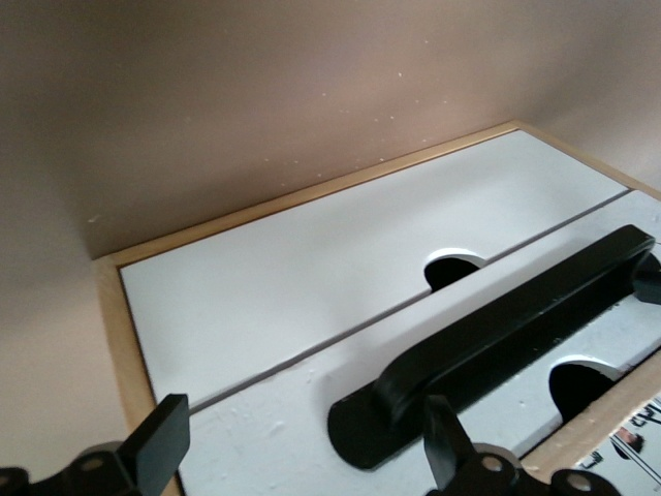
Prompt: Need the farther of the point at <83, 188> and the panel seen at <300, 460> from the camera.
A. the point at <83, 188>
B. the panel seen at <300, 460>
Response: A.

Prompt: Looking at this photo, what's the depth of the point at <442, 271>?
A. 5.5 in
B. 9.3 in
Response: B.

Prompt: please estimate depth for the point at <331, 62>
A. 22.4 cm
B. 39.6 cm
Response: A.

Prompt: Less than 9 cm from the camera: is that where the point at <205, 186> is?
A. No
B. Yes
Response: A.

